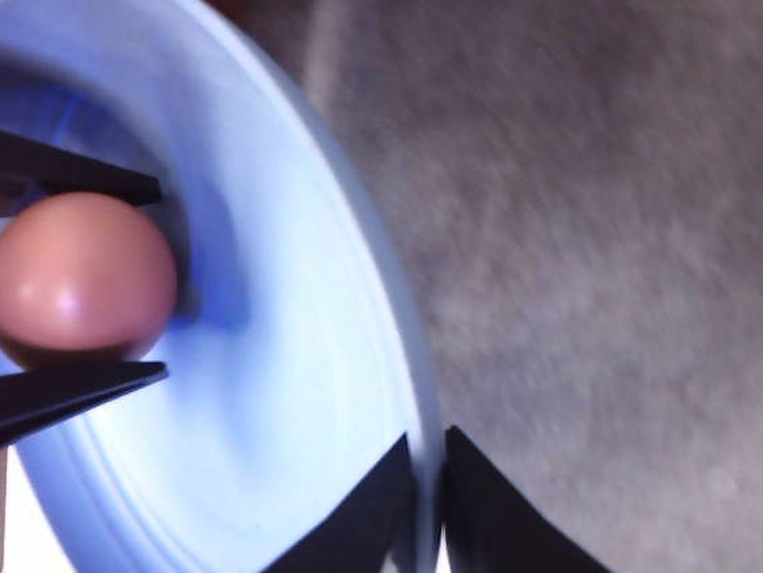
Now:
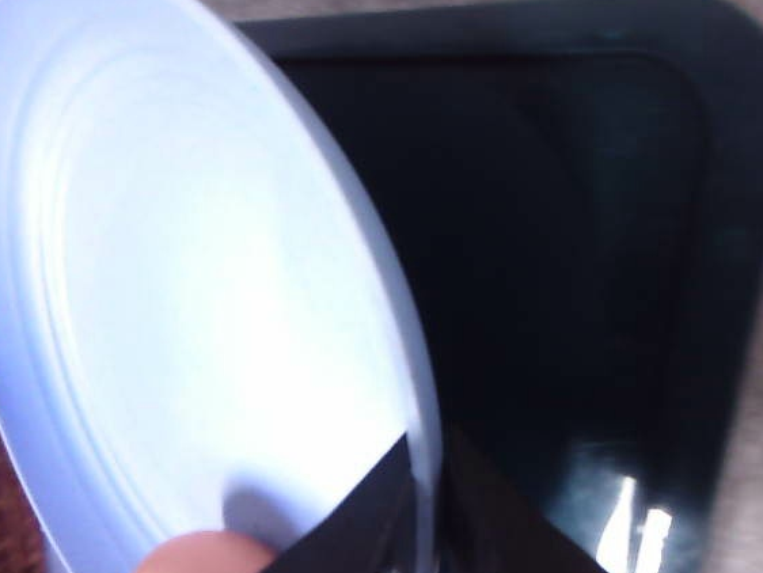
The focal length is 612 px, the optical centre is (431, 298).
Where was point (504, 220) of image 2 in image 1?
out of view
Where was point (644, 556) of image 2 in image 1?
out of view
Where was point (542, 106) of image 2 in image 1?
out of view
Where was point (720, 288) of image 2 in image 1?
out of view
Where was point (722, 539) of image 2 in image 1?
out of view
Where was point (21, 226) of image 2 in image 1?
out of view
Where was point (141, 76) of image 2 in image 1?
out of view
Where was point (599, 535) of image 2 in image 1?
out of view
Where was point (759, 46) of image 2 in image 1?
out of view
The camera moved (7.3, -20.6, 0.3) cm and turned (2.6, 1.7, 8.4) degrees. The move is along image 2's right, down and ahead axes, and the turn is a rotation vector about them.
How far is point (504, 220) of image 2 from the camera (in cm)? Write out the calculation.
Same point in image 1: out of view, so can't triangulate
Estimated depth ~ 12.4 cm
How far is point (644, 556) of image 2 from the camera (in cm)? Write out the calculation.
Same point in image 1: out of view, so can't triangulate
Estimated depth ~ 12.0 cm
